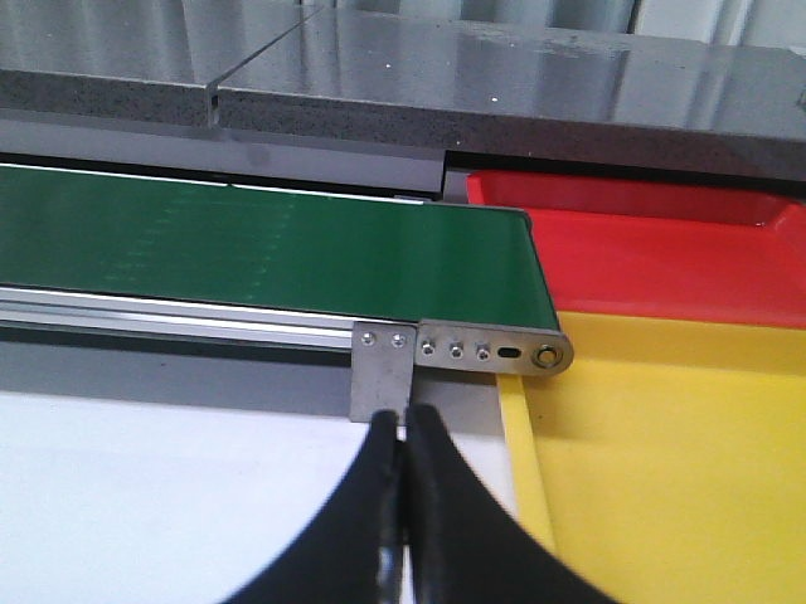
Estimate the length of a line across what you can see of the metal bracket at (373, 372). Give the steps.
Actual size ≈ 3.3 cm
Endpoints: (352, 372), (412, 373)
Size in pixels = √((412 - 352)² + (373 - 372)²) = 60 px
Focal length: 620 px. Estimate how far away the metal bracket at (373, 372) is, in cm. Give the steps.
Distance = focal length · actual size / size in pixels = 620 · 3.3 / 60 = 34.1 cm
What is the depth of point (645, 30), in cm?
114.1
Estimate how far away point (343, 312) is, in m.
0.323
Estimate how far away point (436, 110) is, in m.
0.573
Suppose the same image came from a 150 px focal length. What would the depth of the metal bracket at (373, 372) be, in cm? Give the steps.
Distance = focal length · actual size / size in pixels = 150 · 3.3 / 60 = 8.2 cm
